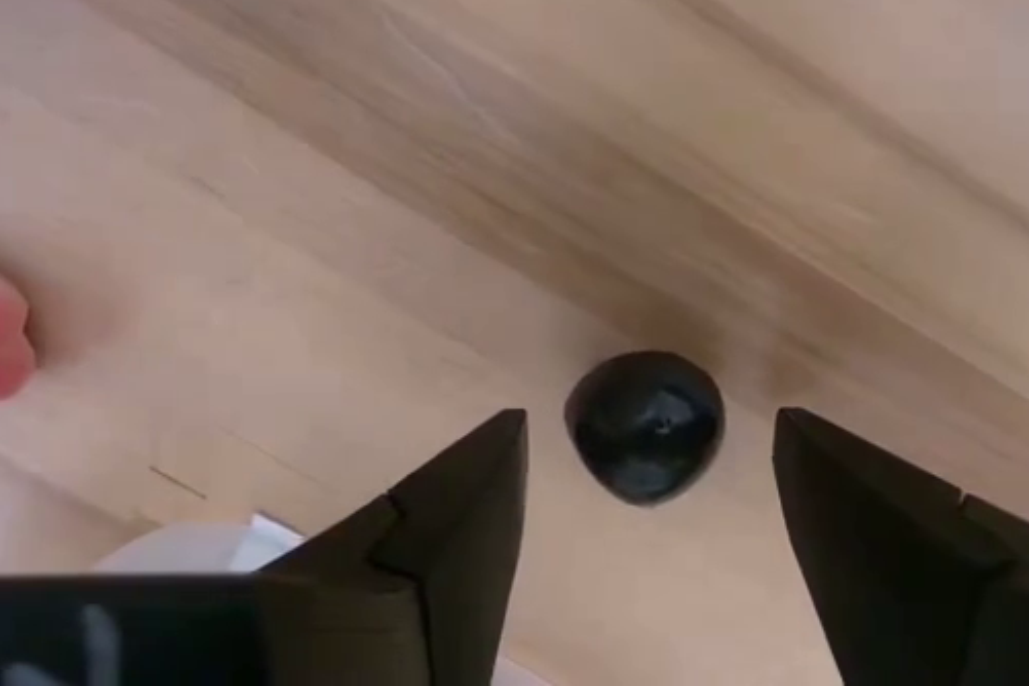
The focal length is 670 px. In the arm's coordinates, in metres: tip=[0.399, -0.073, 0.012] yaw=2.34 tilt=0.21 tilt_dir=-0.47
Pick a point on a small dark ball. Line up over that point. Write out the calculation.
Small dark ball: pixel (645, 424)
Spot straight below the gripper: (667, 435)
Error right in the image ~ -0.004 m
Error up in the image ~ 0.002 m
Image right, in the arm's axes = (cos(yaw), sin(yaw)) = (cos(2.34), sin(2.34)) = (-0.696, 0.718)
Image up, in the arm's axes = (-sin(yaw), cos(yaw)) = (-0.718, -0.696)
Move = error right * image right + error up * image up = -0.004 * (-0.696, 0.718) + 0.002 * (-0.718, -0.696) = (0.001, -0.004) m
Target = tip + move = (0.399, -0.073) + (0.001, -0.004) = (0.400, -0.077) m
Distance to move = sqrt(0.001**2 + (-0.004)**2) = 0.004 m
Lined up already (within 0.02 m)? 0.004 < 0.02, so yes
